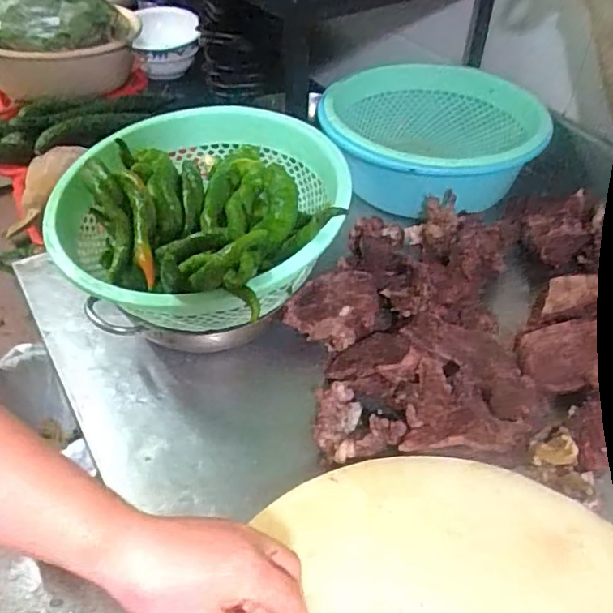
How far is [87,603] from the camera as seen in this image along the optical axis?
1.267m

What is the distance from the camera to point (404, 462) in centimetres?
55.8

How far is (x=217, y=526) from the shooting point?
41.2 centimetres

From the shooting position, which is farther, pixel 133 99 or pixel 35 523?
pixel 133 99

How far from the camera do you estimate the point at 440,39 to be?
1.296 meters

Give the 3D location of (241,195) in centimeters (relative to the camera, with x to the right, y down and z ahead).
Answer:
(-7.6, -13.1, 70.9)

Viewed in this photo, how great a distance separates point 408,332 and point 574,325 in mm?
184

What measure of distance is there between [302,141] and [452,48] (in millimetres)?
768

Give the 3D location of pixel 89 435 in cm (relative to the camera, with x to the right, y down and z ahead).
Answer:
(-22.5, 13.4, 62.6)

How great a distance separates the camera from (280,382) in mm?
686

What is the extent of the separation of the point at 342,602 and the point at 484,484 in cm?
16.4

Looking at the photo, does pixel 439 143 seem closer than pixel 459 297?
No

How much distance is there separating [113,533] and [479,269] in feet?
1.706

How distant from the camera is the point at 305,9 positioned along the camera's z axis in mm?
1036

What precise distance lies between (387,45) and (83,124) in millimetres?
661

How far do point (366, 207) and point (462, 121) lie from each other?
292 millimetres

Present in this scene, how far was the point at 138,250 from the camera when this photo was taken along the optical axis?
57.5cm

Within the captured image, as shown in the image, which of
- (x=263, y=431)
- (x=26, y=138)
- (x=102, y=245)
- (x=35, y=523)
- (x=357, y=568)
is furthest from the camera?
(x=26, y=138)

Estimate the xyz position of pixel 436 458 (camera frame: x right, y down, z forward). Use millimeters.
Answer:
(121, 141, 562)

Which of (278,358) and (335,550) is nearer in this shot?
(335,550)

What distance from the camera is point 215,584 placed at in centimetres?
38.9

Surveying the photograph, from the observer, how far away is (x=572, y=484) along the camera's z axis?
56.6 centimetres

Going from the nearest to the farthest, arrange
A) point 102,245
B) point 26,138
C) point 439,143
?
point 102,245 → point 26,138 → point 439,143
